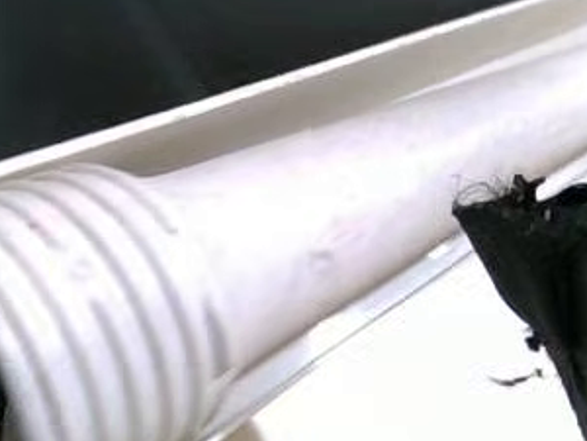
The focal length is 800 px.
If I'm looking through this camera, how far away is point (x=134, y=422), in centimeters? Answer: 8.8 cm.
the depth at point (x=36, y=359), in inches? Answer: 3.0 in.
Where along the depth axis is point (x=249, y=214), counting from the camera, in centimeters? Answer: 10.5 cm.
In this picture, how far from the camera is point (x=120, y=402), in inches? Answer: 3.3 in.
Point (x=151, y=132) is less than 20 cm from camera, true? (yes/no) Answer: Yes.
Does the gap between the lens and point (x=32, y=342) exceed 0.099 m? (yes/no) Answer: No.
